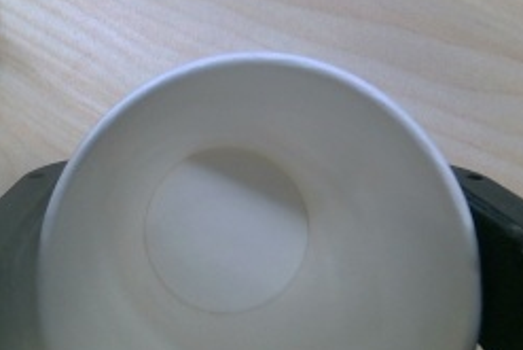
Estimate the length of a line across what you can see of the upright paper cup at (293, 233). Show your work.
Actual size: about 7.3 cm
Endpoints: (43, 233), (473, 233)
Apparent size = 473 - 43 = 430 px
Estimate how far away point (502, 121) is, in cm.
15.6
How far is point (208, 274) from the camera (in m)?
0.14
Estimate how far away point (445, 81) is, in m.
0.16
